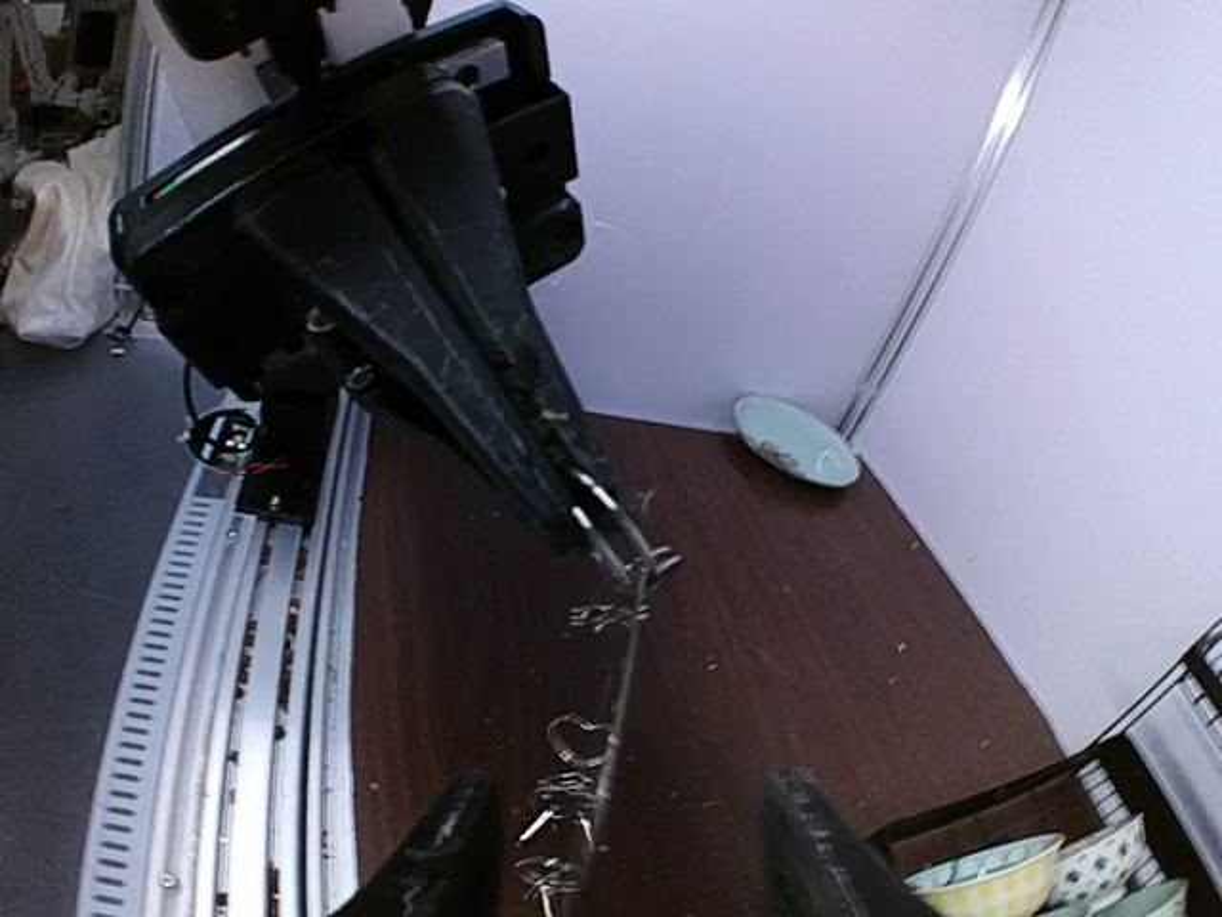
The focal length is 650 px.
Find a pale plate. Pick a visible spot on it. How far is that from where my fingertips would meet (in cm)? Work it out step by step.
Where the fingertips would meet: pixel (629, 800), depth: about 9.2 cm
Pale plate: pixel (783, 434), depth: about 88.9 cm
Forward = object depth - fingertip depth = 88.9 - 9.2 = 79.7 cm
Right of the fingertips: about 22.9 cm
Down from the fingertips: about -8.0 cm
Distance = sqrt(forward^2 + right^2 + down^2) = sqrt(79.7^2 + 22.9^2 + (-8.0)^2) = 83.3 cm
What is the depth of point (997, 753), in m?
0.519
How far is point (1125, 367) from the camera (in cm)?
55.9
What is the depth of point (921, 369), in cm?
86.1
